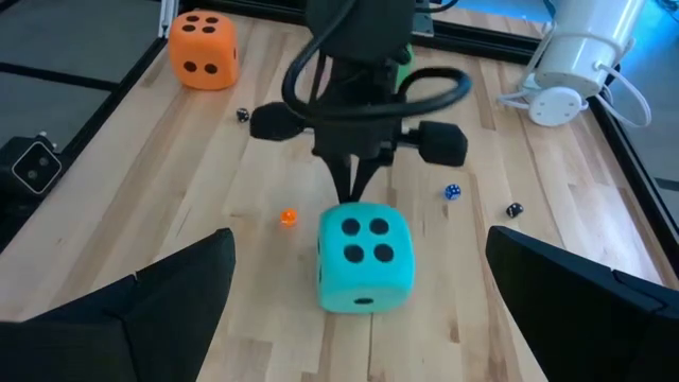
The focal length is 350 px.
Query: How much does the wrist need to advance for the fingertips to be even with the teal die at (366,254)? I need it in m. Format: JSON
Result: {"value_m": 0.140}
